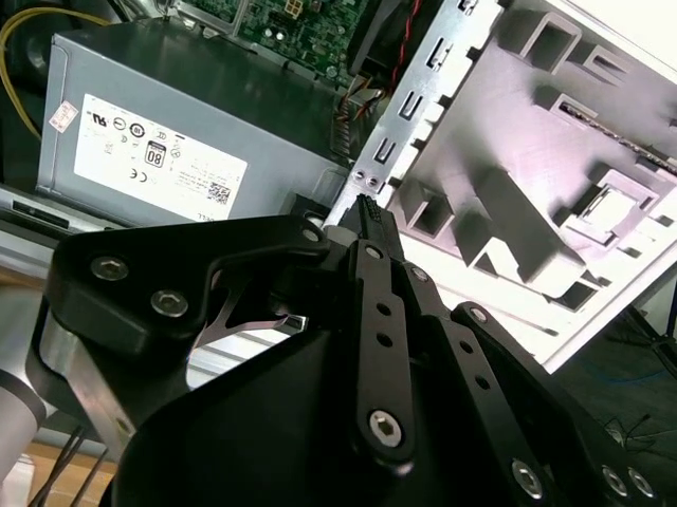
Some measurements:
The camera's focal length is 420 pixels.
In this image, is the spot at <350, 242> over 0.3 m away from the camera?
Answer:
no
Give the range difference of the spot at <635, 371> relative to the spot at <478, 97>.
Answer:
about 1.39 m
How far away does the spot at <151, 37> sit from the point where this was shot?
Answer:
about 0.23 m
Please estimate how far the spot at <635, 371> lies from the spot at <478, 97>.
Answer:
about 1.89 m
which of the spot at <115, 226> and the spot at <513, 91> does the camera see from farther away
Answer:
the spot at <513, 91>
